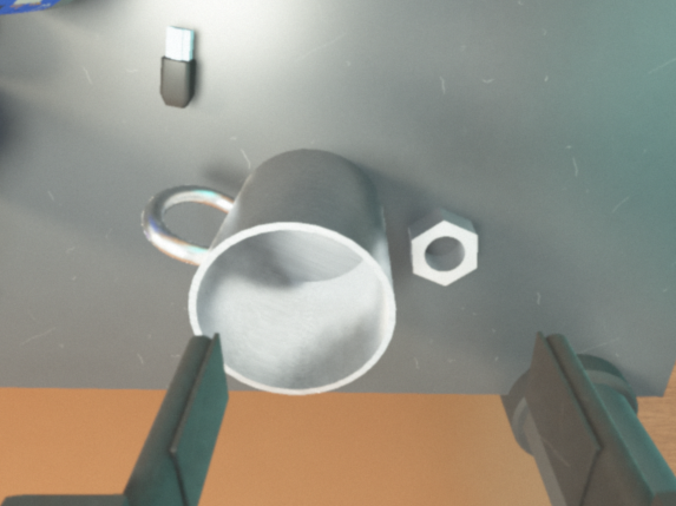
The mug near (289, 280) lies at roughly 0.336 meters from the camera.
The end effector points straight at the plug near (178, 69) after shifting 0.096 meters to the left and 0.027 meters up.
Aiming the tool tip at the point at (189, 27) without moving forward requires 0.092 meters to the left and 0.045 meters up.
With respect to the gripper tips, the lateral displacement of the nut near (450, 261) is 0.054 meters to the right.
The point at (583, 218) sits 0.256 meters from the gripper's fingertips.
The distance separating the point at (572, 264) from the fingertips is 0.265 meters.
